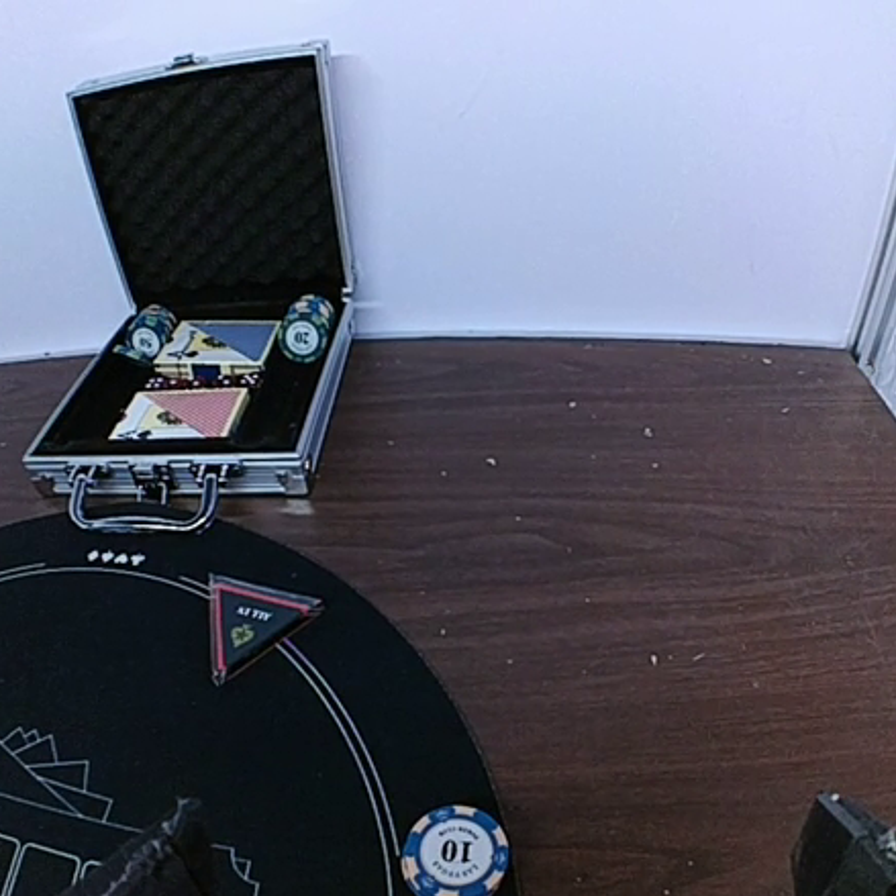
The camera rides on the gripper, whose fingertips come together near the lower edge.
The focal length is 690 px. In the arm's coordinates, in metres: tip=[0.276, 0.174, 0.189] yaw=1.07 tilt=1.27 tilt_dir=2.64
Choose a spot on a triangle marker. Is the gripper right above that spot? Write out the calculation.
Triangle marker: at (254, 617)
Spot straight below the gripper: below the image
Offset right in the image ≈ -0.132 m
Offset up in the image ≈ 0.177 m
Image right, in the arm's axes = (cos(yaw), sin(yaw)) = (cos(1.07), sin(1.07)) = (0.480, 0.877)
Image up, in the arm's axes = (-sin(yaw), cos(yaw)) = (-0.877, 0.480)
Move = offset right × image right + offset up × image up = -0.132 × (0.480, 0.877) + 0.177 × (-0.877, 0.480) = (-0.219, -0.031) m
New position = tip + move = (0.276, 0.174) + (-0.219, -0.031) = (0.057, 0.143) m
Length of the move = √((-0.219)² + (-0.031)²) = 0.221 m
Lined up (within 0.02 m)? 0.221 ≥ 0.02, so no
